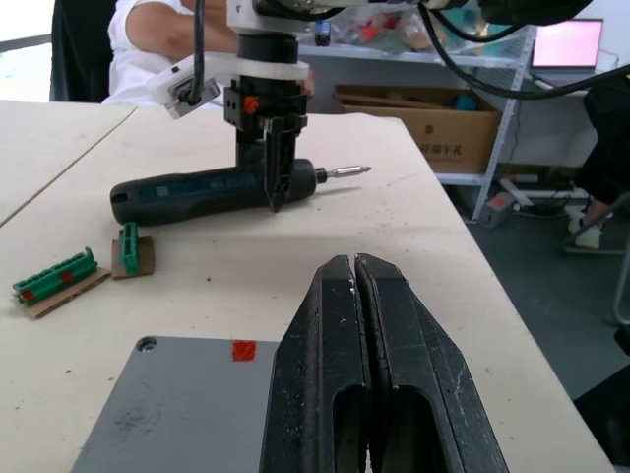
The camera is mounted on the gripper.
The camera is separated from the surface at (483, 277) by 29 cm.
The 3D distance between the surface at (268, 133) and the surface at (471, 378) comes to 27 cm.
The picture puts the surface at (185, 109) at a depth of 30 cm.
The range from the camera to the surface at (471, 378) is 6 cm.
